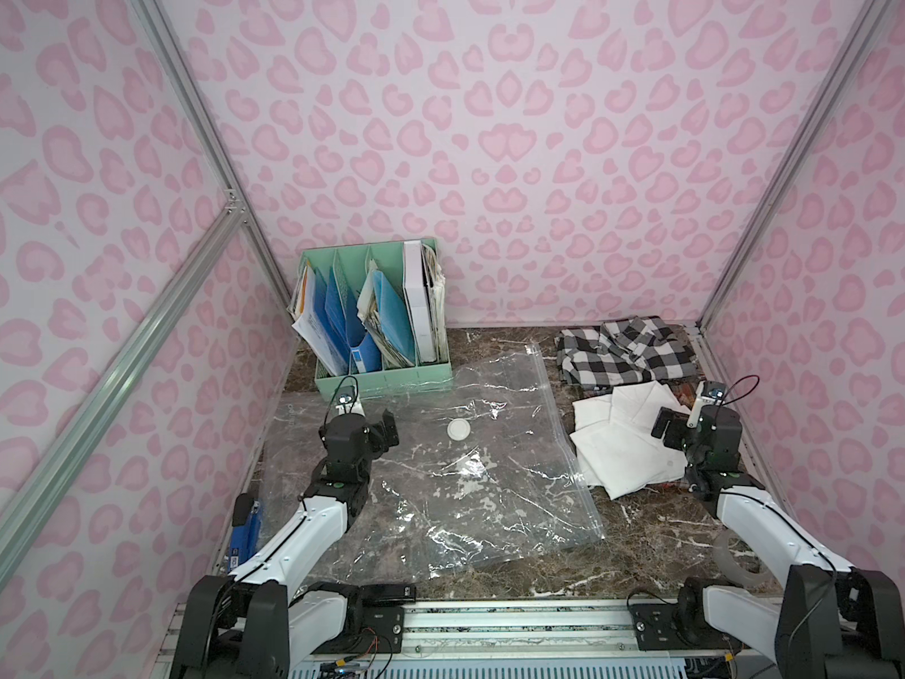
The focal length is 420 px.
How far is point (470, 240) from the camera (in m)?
1.071
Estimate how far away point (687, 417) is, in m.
0.793
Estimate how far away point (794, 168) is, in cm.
88.8
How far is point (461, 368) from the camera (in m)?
1.064
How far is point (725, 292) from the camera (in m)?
1.148
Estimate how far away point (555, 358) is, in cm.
115.4
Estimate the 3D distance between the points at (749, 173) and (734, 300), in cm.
34.2
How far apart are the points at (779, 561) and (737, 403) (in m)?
0.719
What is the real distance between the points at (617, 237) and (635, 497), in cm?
62.5
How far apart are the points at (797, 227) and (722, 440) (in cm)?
58.0
